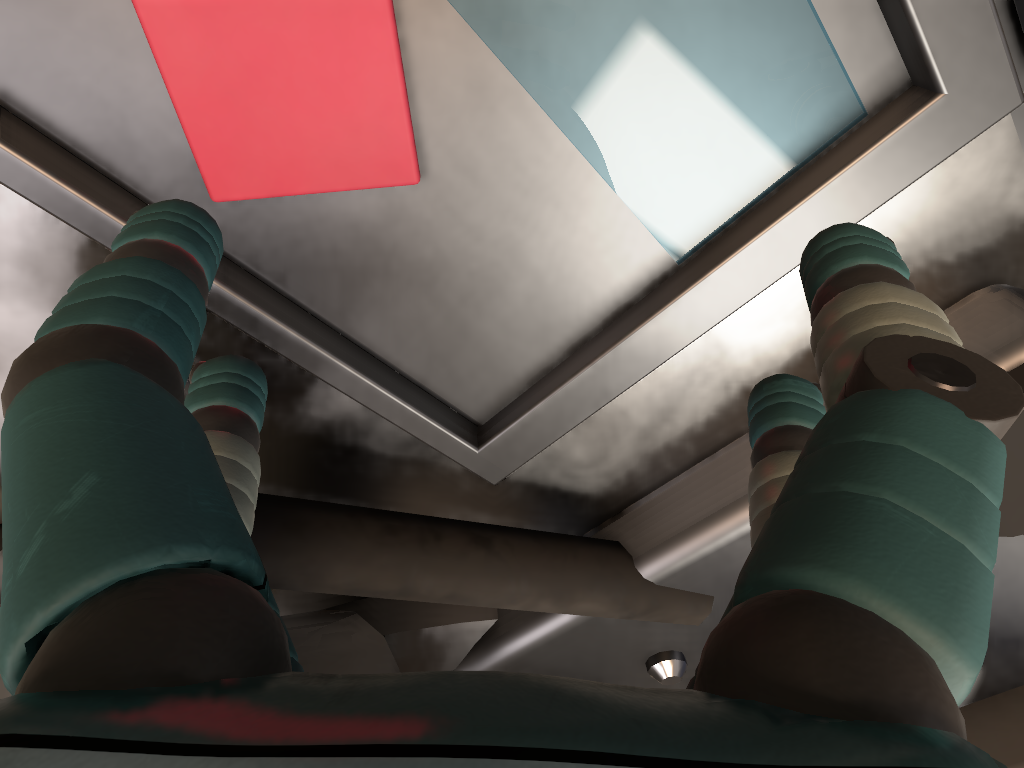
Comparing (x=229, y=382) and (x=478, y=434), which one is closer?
(x=229, y=382)

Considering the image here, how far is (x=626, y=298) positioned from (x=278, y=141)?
197 millimetres

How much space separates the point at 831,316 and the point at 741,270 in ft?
0.77

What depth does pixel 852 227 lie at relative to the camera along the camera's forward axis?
0.355 feet

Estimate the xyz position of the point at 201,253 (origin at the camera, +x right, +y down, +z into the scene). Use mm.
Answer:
(-56, -23, 103)

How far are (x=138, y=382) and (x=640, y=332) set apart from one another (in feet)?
0.94

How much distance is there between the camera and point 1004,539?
0.43m

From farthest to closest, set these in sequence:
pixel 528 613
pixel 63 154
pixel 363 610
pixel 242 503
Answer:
pixel 363 610
pixel 528 613
pixel 63 154
pixel 242 503

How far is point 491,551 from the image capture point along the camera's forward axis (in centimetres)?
39.3

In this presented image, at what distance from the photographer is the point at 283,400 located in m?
0.38

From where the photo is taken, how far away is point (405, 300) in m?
0.32

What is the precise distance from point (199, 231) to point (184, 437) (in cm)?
6.0

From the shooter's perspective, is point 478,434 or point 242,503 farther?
point 478,434

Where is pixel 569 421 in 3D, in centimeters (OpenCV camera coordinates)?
(3.7, 2.4, 36.6)

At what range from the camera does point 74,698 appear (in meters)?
0.04

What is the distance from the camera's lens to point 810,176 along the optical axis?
29.0 cm

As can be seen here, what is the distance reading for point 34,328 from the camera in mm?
331

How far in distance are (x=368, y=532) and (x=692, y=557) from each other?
0.23 m

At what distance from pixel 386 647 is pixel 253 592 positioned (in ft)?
1.46

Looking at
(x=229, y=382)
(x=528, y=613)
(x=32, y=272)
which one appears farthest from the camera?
(x=528, y=613)

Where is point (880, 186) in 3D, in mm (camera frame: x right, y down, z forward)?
(182, -98, 284)

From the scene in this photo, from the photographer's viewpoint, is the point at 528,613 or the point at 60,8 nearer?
the point at 60,8

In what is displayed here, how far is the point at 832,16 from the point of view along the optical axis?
0.827ft
